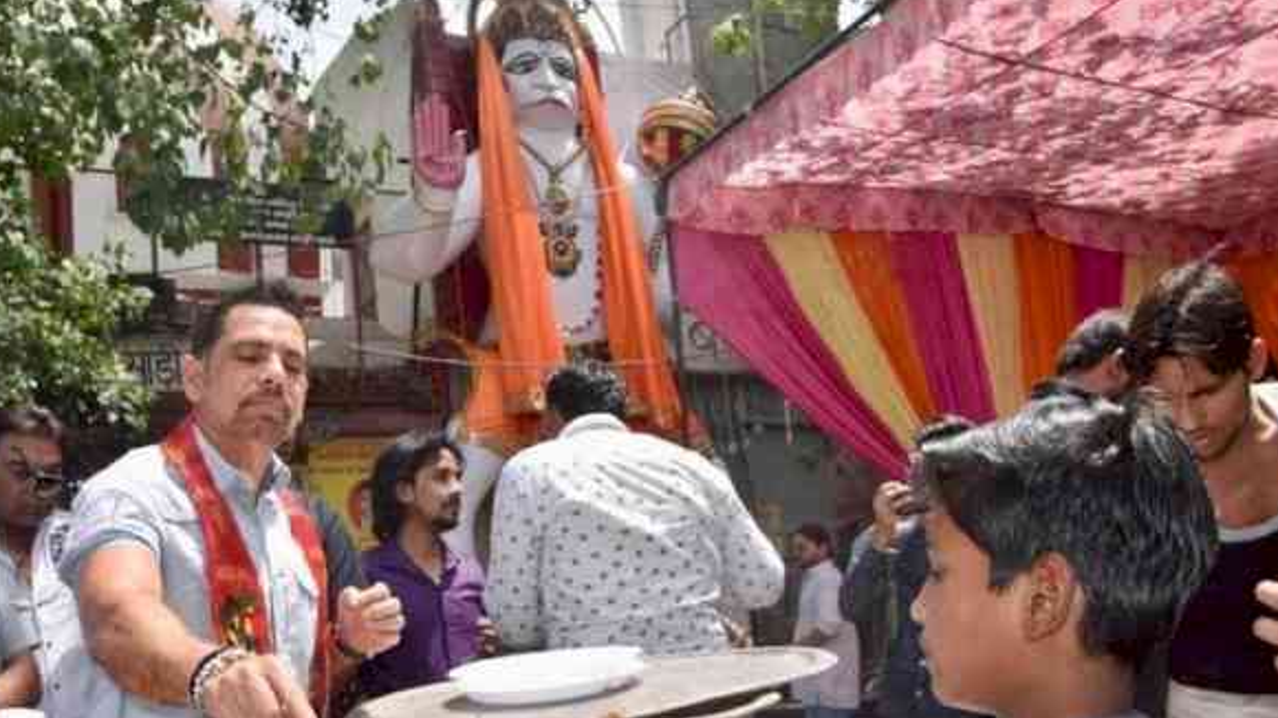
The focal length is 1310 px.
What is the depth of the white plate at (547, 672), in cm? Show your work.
Endpoints: (455, 688), (645, 667)
Physical span ≈ 25.4 cm
Apparent span = √((645 - 455)² + (688 - 667)²) = 191 px
Distance = focal length × physical span / apparent span = 1310 × 25.4 / 191 = 174.2 cm
